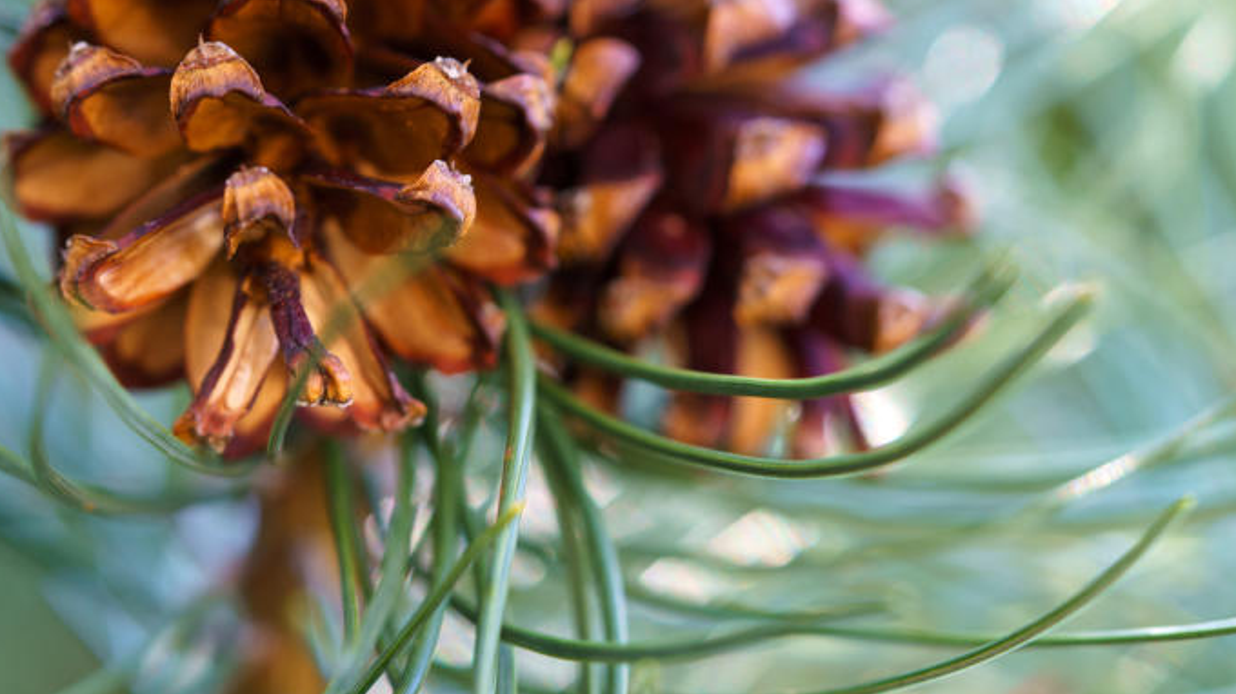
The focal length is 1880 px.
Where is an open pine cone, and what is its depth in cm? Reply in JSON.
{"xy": [282, 133], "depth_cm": 17.5}
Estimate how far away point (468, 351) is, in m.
0.18
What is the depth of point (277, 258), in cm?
17.0
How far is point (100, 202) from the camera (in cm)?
18.2
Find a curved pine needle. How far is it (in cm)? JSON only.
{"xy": [847, 458], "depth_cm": 15.8}
